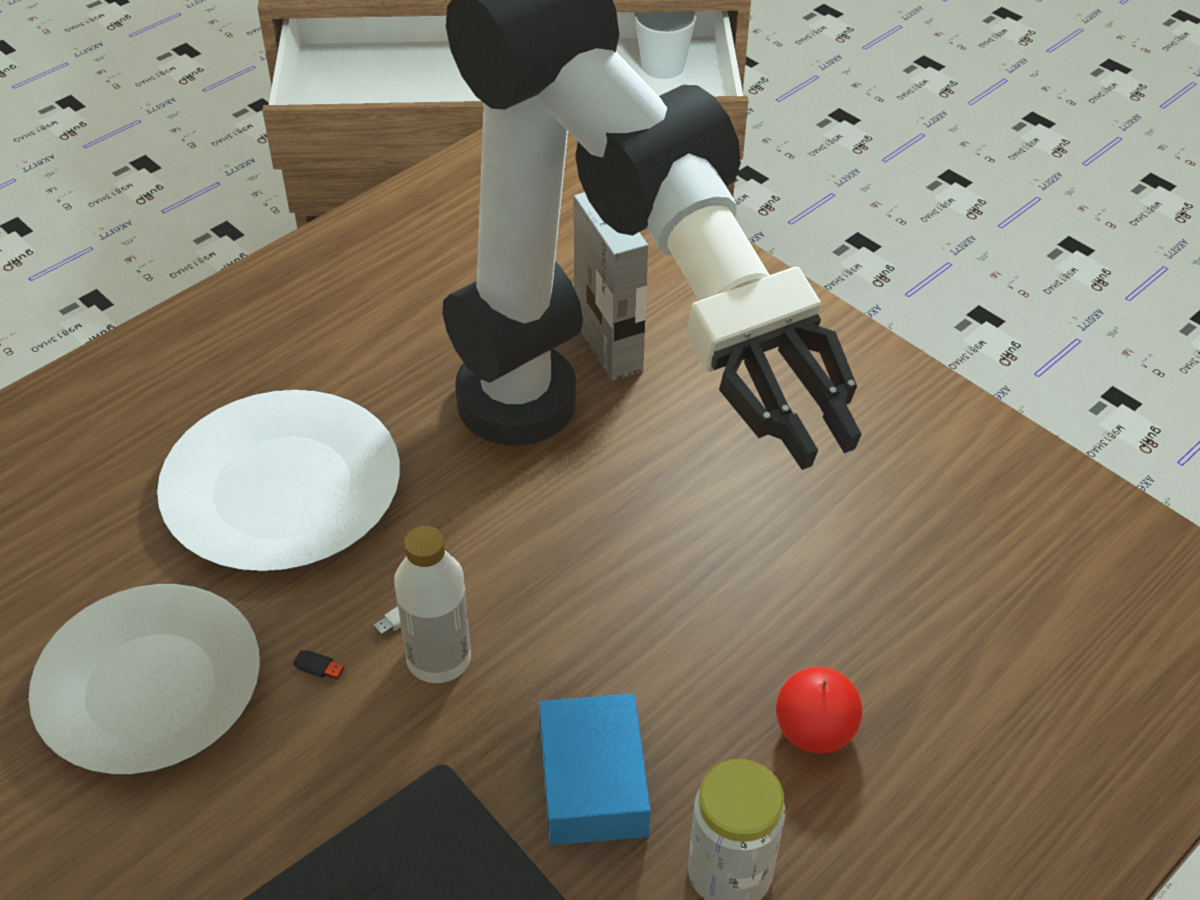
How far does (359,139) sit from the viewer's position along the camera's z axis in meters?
2.068

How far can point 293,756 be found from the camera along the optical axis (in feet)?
3.933

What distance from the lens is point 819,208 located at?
2.840 m

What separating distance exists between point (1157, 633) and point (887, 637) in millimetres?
231

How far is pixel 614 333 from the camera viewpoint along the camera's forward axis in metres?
1.436

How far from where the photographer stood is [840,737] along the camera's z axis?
3.835 ft

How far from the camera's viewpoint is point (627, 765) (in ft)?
3.769

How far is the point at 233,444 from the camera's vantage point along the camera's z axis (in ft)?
4.637

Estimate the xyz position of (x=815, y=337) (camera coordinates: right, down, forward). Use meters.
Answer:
(0.157, -0.082, 1.099)

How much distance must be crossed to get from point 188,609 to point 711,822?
50.2 centimetres

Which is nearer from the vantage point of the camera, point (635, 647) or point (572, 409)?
point (635, 647)

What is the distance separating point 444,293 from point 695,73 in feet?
2.809

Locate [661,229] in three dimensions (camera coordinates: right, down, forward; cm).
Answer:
(4.6, -16.5, 113.2)

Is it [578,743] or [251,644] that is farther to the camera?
[251,644]

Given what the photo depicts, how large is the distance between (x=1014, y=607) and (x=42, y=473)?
2.904ft

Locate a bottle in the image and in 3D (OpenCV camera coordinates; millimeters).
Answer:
(432,608), at (-130, 123, 1170)

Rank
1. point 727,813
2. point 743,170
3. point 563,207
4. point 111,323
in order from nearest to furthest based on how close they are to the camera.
1. point 727,813
2. point 563,207
3. point 111,323
4. point 743,170

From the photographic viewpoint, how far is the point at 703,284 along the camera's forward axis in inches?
43.69

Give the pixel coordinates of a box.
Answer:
(610, 290)
